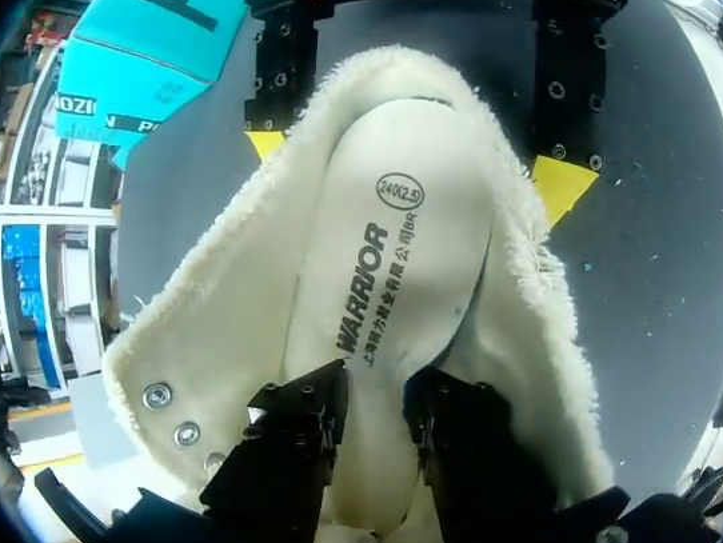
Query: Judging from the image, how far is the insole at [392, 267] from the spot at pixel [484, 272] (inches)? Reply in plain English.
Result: Around 1.2 in, point to point.
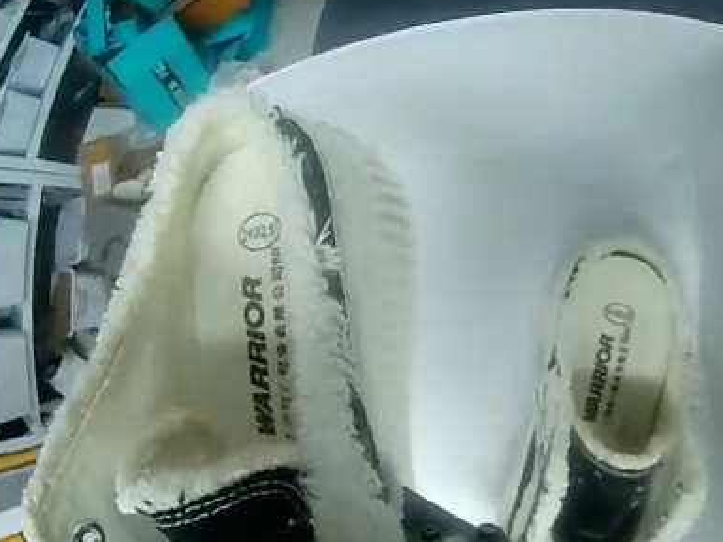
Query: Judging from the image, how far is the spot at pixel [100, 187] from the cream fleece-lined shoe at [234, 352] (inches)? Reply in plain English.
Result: Around 62.7 in, point to point.
